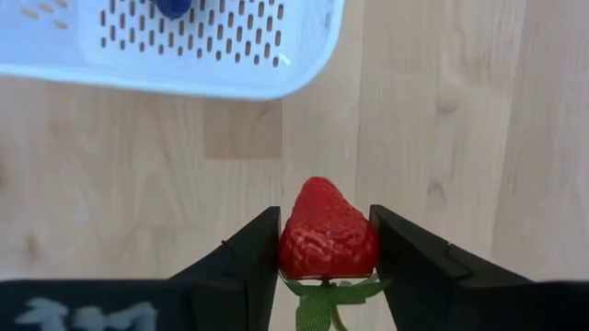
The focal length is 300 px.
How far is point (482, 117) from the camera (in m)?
0.193
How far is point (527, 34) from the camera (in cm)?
18.4
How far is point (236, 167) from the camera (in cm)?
19.1
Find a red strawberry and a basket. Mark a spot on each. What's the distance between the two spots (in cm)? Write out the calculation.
Red strawberry: at (328, 239), depth ≈ 8.9 cm
Basket: at (246, 49), depth ≈ 18.4 cm
Difference across the image ≈ 10.4 cm
Depth difference = 18.4 − 8.9 = 9.5 cm
Distance = √(difference across the image² + depth difference²) = √(10.4² + 9.5²) = 14.1 cm
